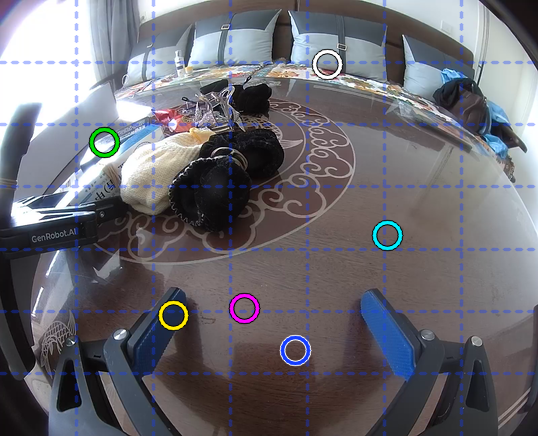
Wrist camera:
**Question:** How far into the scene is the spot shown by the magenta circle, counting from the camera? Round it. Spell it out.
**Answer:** Eleven centimetres.

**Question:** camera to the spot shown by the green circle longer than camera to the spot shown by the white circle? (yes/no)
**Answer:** No.

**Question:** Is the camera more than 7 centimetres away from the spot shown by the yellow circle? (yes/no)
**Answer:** Yes.

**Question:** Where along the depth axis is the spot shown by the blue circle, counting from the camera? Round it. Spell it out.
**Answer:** Ten centimetres.

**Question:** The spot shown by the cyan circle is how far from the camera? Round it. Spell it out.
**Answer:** Fourteen centimetres.

